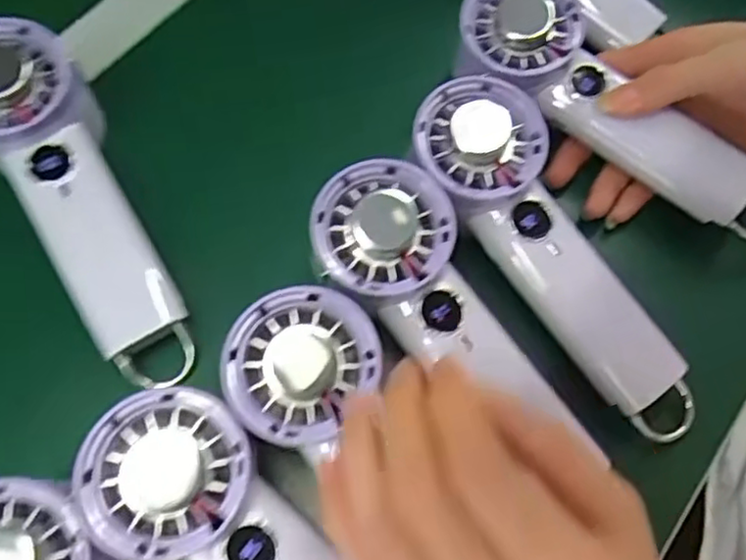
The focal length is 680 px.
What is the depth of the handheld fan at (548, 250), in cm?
33.0
